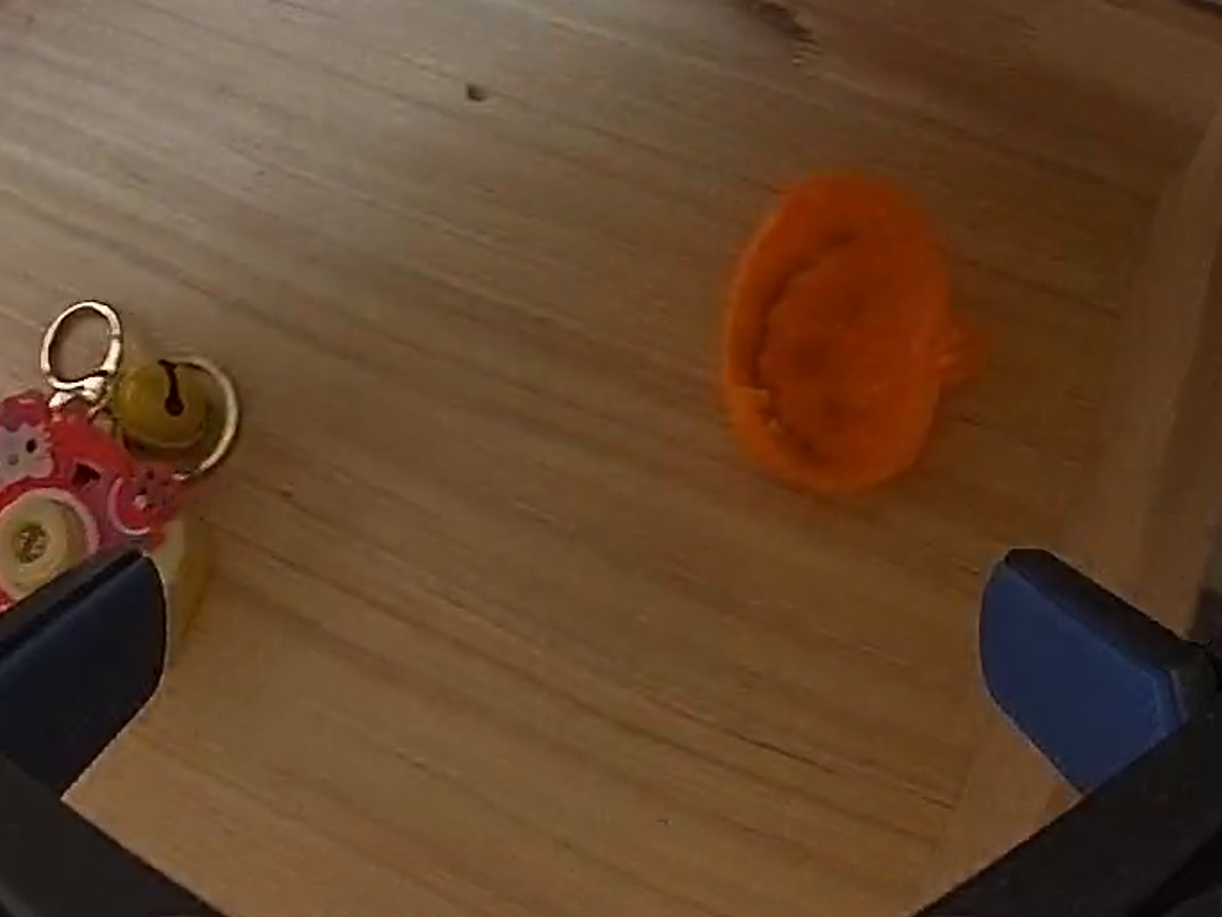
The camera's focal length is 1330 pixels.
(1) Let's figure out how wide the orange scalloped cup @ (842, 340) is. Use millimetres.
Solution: 50 millimetres
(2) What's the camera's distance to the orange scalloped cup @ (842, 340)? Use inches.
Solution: 10.8 inches
